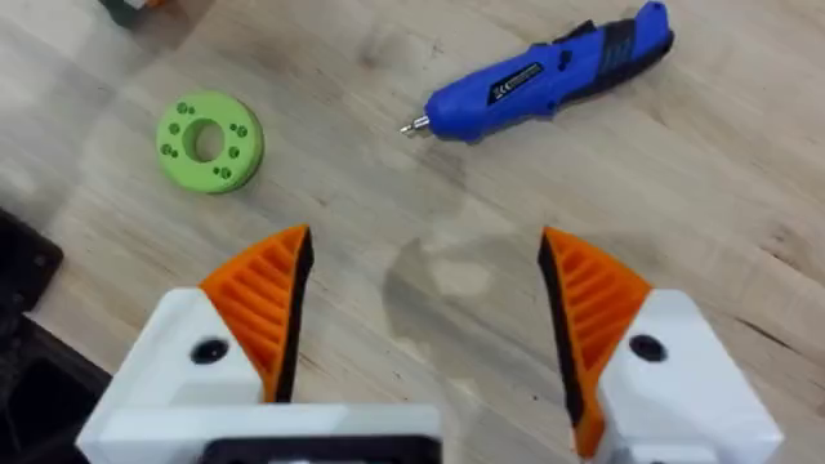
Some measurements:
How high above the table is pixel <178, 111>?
1.7 centimetres
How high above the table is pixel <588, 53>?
4.0 centimetres
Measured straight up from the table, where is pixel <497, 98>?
4.4 centimetres
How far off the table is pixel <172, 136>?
1.9 centimetres
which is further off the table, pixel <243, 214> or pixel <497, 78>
pixel <497, 78>
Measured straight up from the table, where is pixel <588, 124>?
0.0 centimetres
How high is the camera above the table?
41.5 centimetres
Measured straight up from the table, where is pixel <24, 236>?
1.8 centimetres
